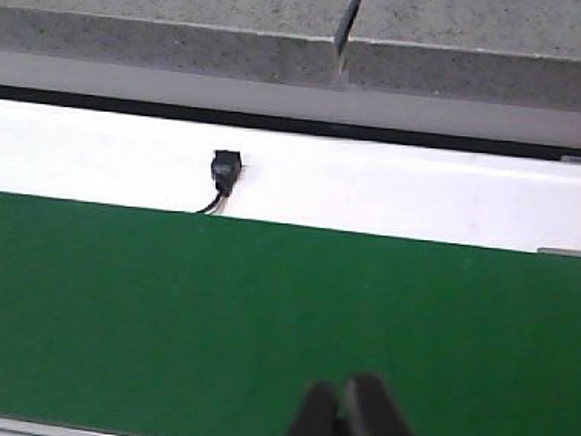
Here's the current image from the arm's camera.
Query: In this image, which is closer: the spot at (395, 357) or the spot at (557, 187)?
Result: The spot at (395, 357).
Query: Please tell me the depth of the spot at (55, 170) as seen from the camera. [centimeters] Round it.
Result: 59 centimetres.
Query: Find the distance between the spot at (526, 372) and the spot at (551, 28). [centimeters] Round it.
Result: 28 centimetres.
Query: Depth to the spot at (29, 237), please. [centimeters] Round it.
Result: 44 centimetres.
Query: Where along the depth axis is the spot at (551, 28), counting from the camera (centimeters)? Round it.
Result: 53 centimetres.
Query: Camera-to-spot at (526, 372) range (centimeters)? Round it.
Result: 35 centimetres.
